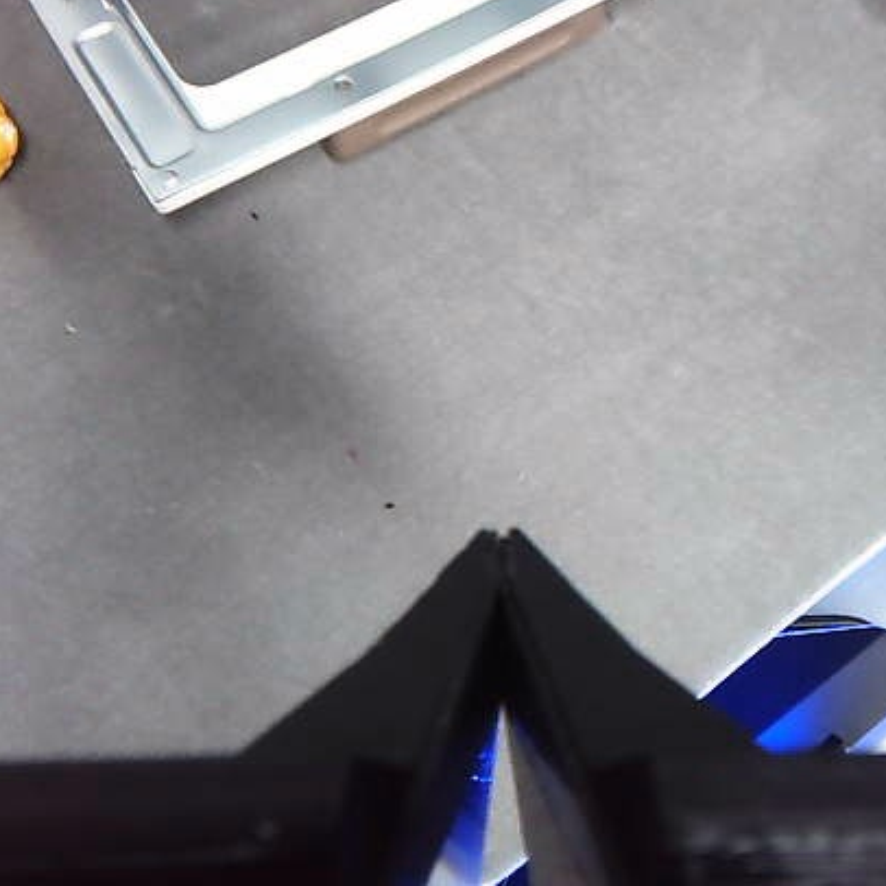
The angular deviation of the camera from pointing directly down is 16 degrees.
